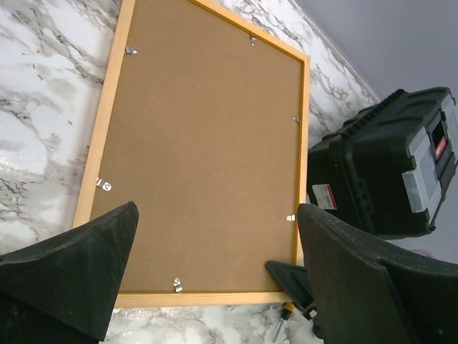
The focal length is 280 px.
| closer to fingertips, the small metal clip at column 105, row 185 vs the black toolbox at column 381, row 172 | The small metal clip. |
| L/R offset from the fingertips to the yellow-handled screwdriver | 0.109 metres right. |
| TCP to the yellow-handled screwdriver along tool axis | 0.054 metres. |
